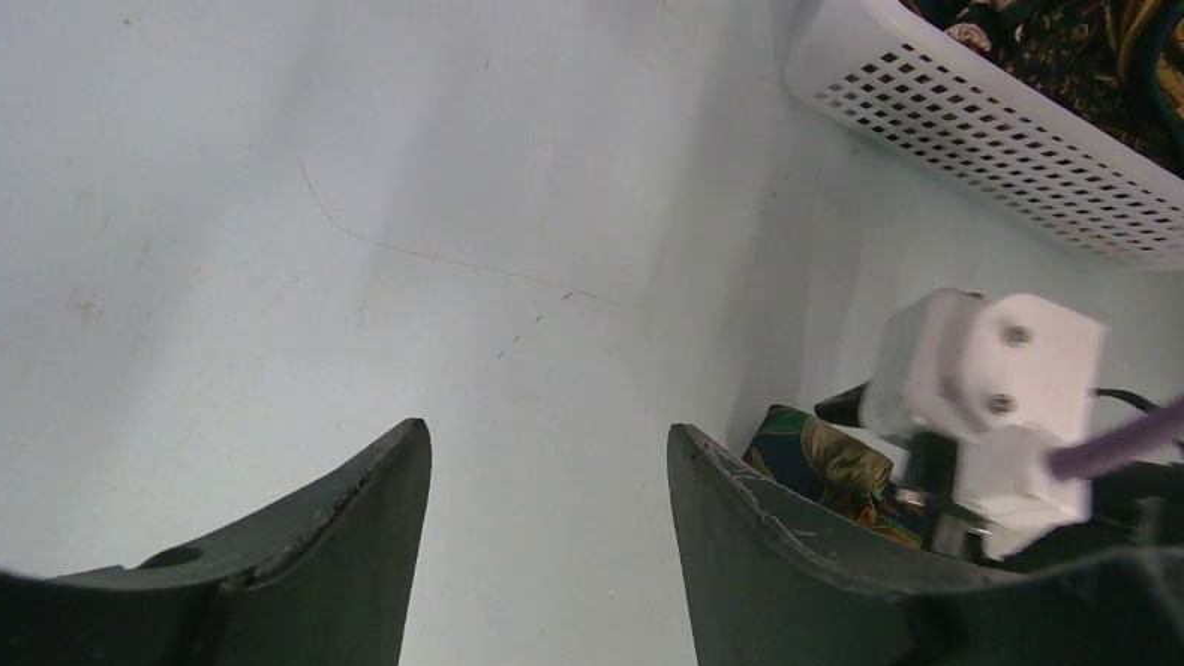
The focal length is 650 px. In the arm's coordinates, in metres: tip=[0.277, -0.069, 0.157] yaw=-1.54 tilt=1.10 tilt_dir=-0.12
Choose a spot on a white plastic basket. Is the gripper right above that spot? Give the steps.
White plastic basket: at (904, 86)
Where the gripper would land: (449, 463)
Error right in the image ≈ 0.215 m
Error up in the image ≈ 0.187 m
Image right, in the arm's axes = (cos(yaw), sin(yaw)) = (cos(-1.54), sin(-1.54)) = (0.031, -1.000)
Image up, in the arm's axes = (-sin(yaw), cos(yaw)) = (1.000, 0.031)
Move = error right · image right + error up · image up = 0.215 · (0.031, -1.000) + 0.187 · (1.000, 0.031) = (0.194, -0.209) m
Target = tip + move = (0.277, -0.069) + (0.194, -0.209) = (0.471, -0.278) m
Length of the move = √(0.194² + (-0.209)²) = 0.285 m
Lined up (within 0.02 m)? 0.285 ≥ 0.02, so no
